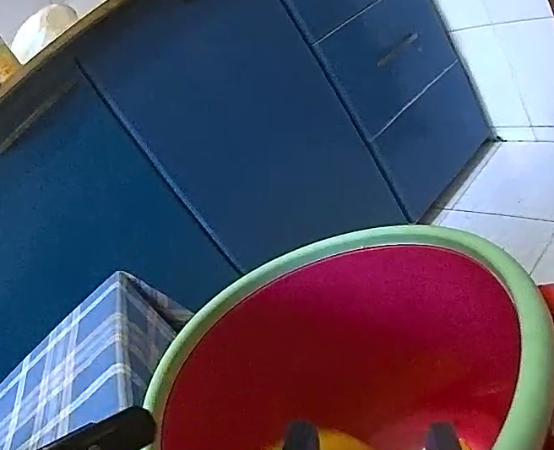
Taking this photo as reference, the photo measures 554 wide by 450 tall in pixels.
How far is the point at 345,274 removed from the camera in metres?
0.370

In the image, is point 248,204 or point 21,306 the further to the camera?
point 248,204

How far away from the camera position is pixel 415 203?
3.816 ft

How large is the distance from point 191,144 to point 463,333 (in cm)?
61.7

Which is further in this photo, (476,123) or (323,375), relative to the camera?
(476,123)

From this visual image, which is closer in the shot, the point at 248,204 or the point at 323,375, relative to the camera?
the point at 323,375

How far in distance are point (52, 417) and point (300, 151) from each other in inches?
27.66

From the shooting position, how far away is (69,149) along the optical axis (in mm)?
746

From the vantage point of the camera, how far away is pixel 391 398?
434mm

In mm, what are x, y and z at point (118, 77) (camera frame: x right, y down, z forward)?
(-255, -237, 775)

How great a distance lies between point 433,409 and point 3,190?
649 mm

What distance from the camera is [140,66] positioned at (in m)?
0.793

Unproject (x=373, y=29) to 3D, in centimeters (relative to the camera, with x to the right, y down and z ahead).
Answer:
(19.0, -42.5, 104.6)

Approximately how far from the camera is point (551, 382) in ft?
0.630

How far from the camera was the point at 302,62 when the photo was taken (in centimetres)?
96.0

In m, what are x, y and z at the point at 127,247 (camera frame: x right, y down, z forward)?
(-0.242, 0.031, 0.811)

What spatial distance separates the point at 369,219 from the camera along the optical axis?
1.090 meters

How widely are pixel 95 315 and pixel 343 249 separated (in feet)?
0.873

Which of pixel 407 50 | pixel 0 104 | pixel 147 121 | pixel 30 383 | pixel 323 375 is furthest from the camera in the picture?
pixel 407 50

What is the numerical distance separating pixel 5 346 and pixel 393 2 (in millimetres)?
1011

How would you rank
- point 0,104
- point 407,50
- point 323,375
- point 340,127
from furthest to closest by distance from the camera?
1. point 407,50
2. point 340,127
3. point 0,104
4. point 323,375

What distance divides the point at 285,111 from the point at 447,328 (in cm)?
66.6

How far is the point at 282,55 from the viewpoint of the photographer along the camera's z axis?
93.3cm
